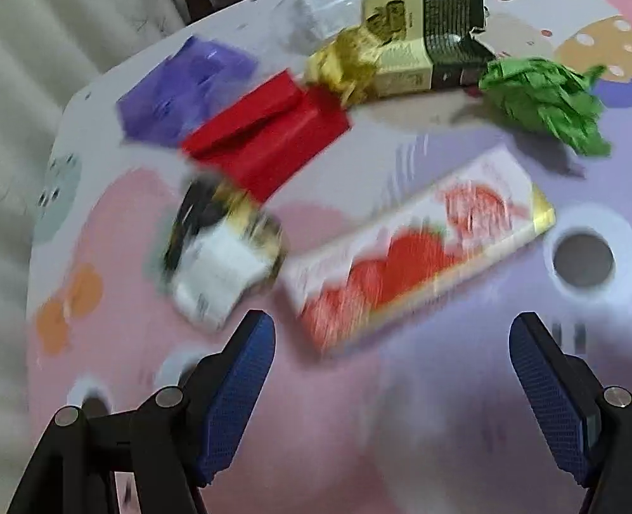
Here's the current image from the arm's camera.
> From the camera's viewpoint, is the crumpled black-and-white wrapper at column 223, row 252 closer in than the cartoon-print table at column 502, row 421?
No
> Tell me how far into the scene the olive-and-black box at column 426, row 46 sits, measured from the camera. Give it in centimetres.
~24.3cm
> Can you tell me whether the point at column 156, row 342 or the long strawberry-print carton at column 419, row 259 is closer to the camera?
The long strawberry-print carton at column 419, row 259
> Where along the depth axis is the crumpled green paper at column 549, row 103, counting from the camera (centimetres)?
~19.6cm
